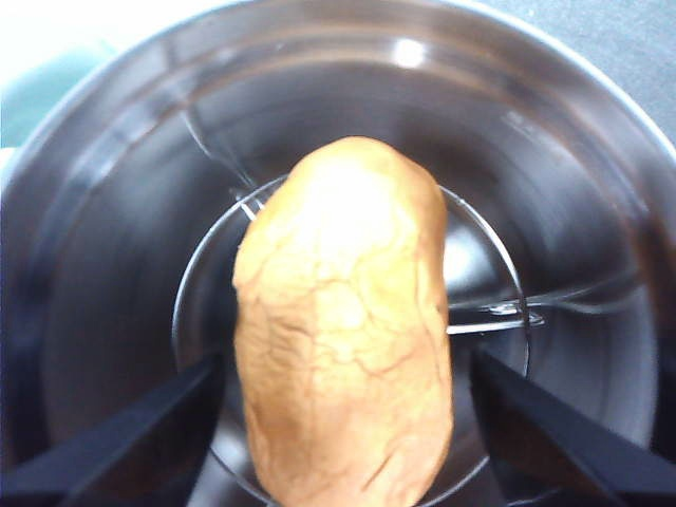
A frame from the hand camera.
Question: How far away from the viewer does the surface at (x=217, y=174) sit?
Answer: Approximately 12.8cm.

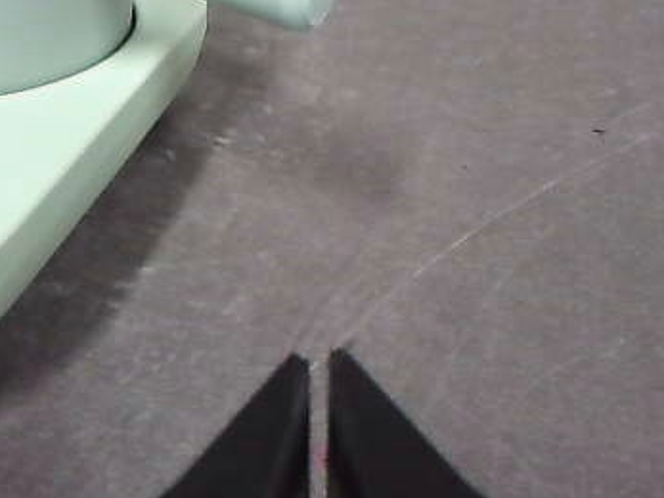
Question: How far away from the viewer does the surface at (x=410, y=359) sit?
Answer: Approximately 29.9cm.

